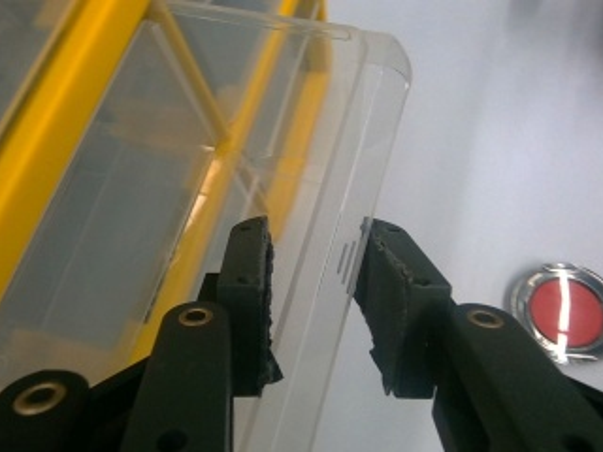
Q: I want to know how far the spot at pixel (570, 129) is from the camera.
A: 0.305 meters
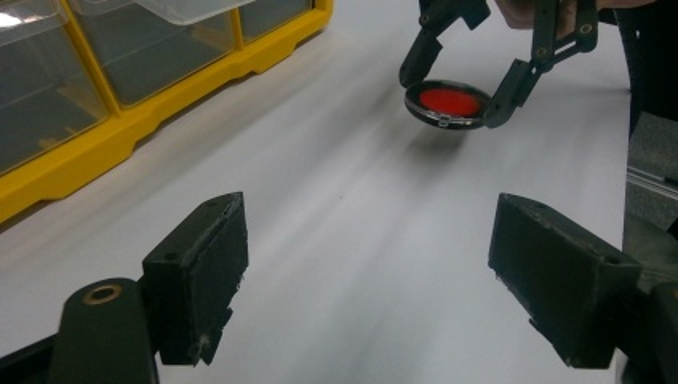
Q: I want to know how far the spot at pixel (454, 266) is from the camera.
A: 0.212 meters
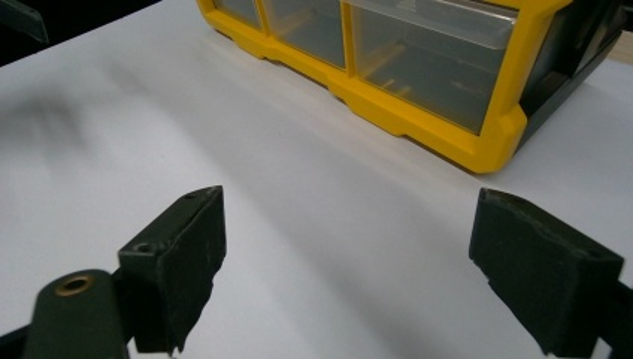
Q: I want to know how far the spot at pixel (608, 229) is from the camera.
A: 0.180 meters
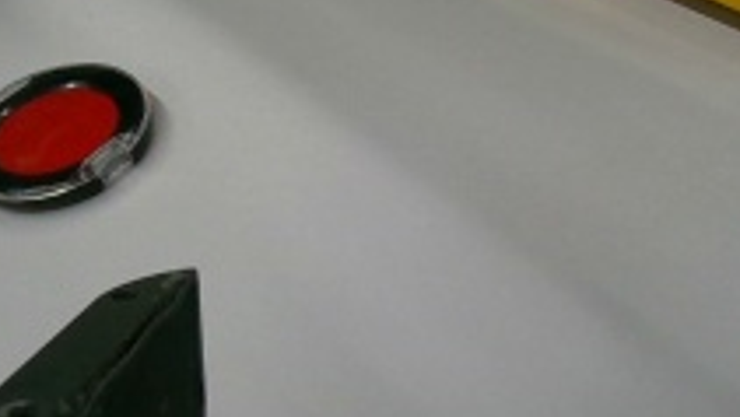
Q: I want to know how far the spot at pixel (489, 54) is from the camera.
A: 0.258 meters
